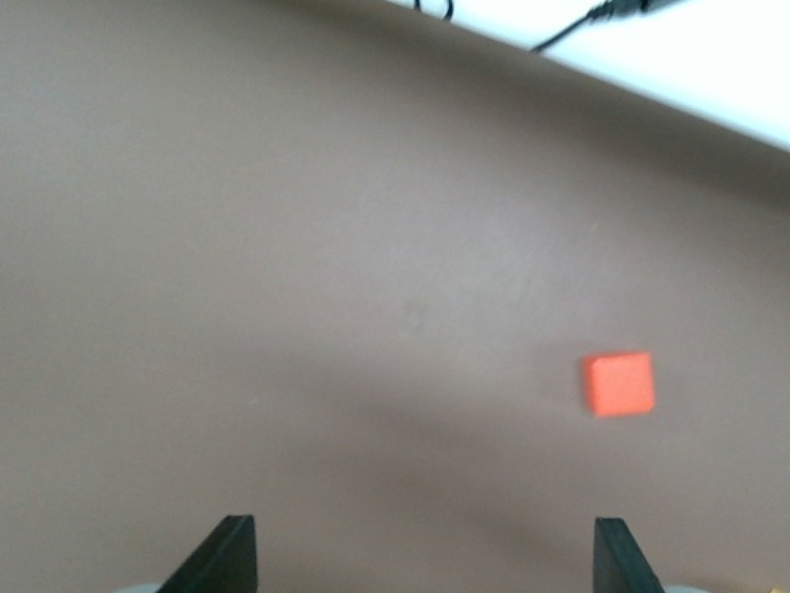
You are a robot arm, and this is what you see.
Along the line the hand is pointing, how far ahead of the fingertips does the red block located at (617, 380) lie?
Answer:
Approximately 34.4 cm.
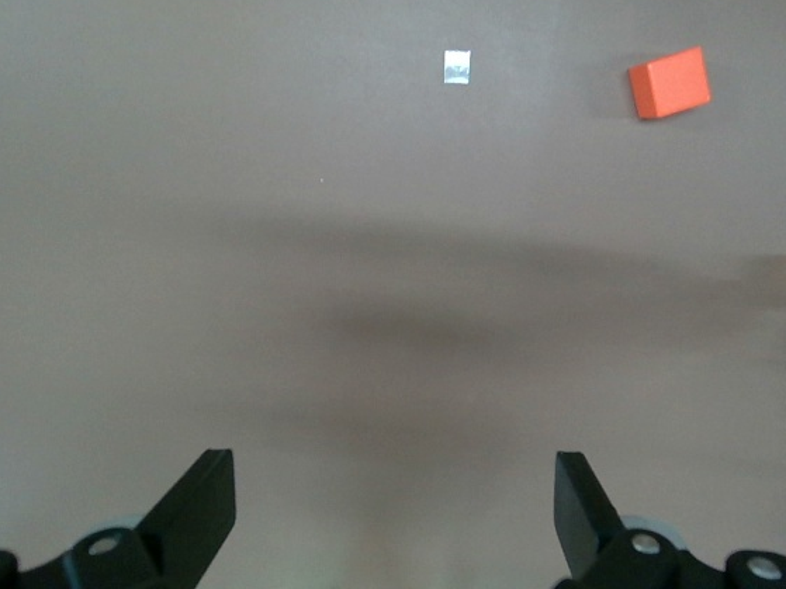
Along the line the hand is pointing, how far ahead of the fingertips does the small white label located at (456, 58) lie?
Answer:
Approximately 37.3 cm.
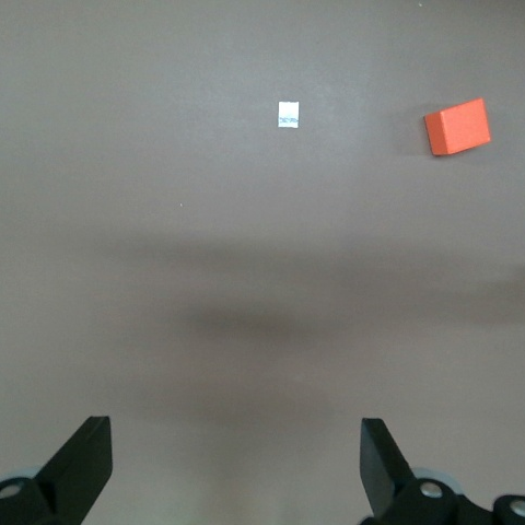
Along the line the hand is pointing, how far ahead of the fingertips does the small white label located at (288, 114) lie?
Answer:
Approximately 36.4 cm.
